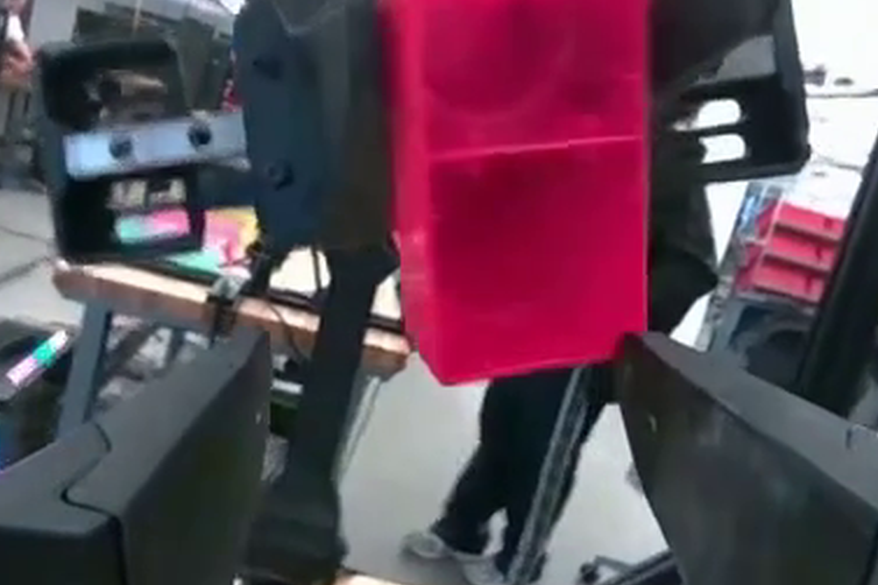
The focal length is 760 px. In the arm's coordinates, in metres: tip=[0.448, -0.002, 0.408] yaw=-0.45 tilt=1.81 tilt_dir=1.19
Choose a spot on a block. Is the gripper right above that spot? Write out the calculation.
Block: at (522, 138)
Where the gripper would land: (456, 366)
Offset right in the picture: about 0.000 m
Offset up in the picture: about -0.005 m (measured in the arm's xy plane; from this camera angle, the point appears above the landing spot)
Picture right, in the arm's axes = (cos(yaw), sin(yaw)) = (cos(-0.45), sin(-0.45)) = (0.900, -0.435)
Picture up, in the arm's axes = (-sin(yaw), cos(yaw)) = (0.435, 0.900)
Move = offset right * picture right + offset up * picture up = 0.000 * (0.900, -0.435) + (-0.005) * (0.435, 0.900) = (-0.002, -0.005) m
Goal = tip + move = (0.448, -0.002) + (-0.002, -0.005) = (0.446, -0.007) m
Distance to move = sqrt((-0.002)^2 + (-0.005)^2) = 0.005 m
Lined up (within 0.02 m)? 0.005 < 0.02, so yes
